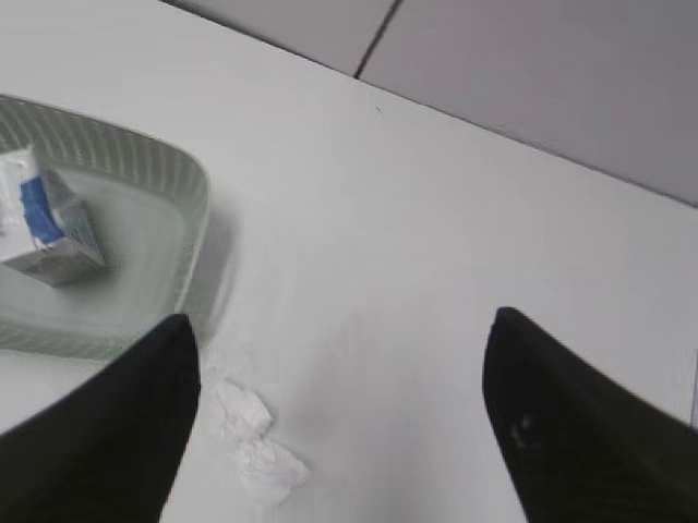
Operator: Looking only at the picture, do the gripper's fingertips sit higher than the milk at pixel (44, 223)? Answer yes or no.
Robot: No
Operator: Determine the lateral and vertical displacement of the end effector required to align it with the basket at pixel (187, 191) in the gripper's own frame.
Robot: 11.4 centimetres left / 5.8 centimetres down
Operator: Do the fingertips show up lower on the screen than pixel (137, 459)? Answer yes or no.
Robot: No
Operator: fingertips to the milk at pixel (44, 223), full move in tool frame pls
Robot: 17.3 centimetres left / 4.8 centimetres down / 19.7 centimetres forward
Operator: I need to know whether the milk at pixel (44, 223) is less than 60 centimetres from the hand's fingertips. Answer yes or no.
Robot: Yes
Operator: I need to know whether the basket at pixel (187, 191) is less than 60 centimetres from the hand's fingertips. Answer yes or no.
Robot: Yes
